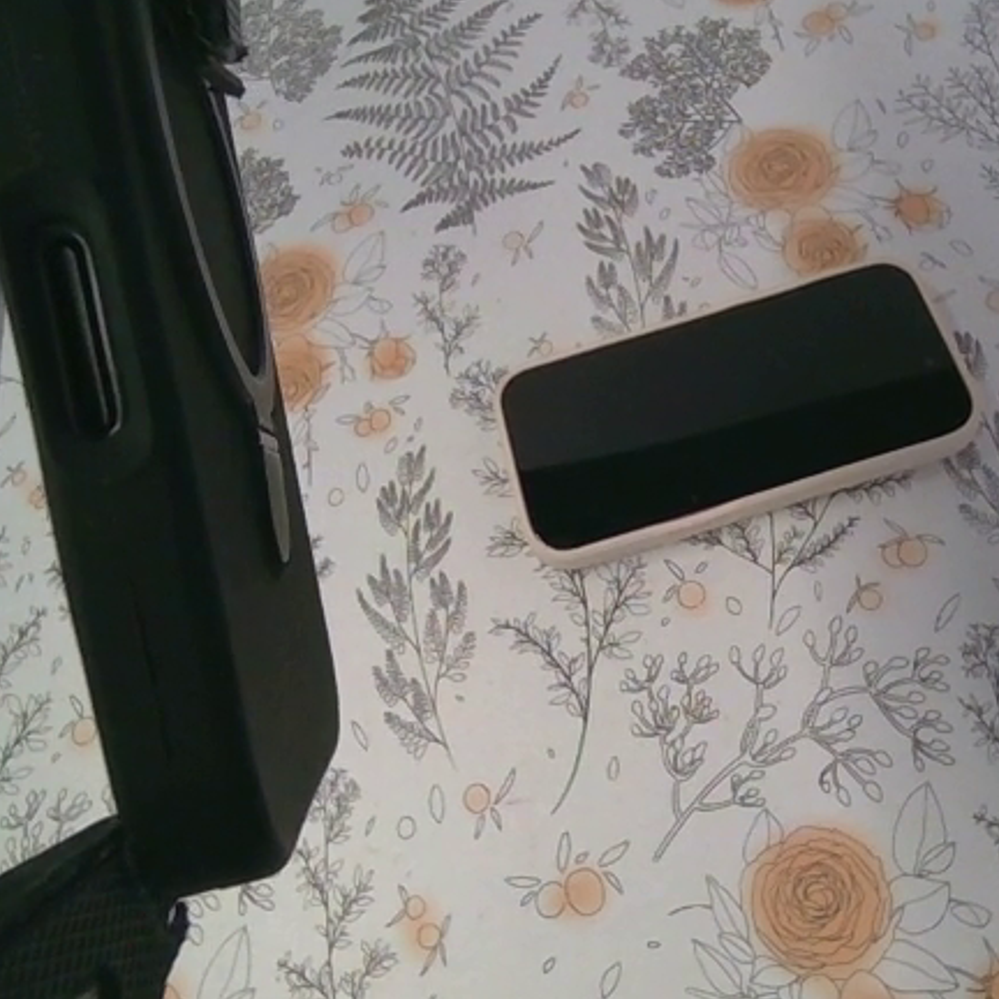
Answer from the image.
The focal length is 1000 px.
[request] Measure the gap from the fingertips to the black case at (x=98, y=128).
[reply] Roughly 8.3 cm.
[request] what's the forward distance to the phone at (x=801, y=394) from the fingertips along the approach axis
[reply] Around 23.8 cm to go.
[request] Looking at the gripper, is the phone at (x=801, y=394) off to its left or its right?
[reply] Should be right.
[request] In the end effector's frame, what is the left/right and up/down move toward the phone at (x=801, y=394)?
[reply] It's 4.7 cm right and 3.2 cm down.
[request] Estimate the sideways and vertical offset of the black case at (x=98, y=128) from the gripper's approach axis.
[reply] Go 4.8 cm left and 6.5 cm up.
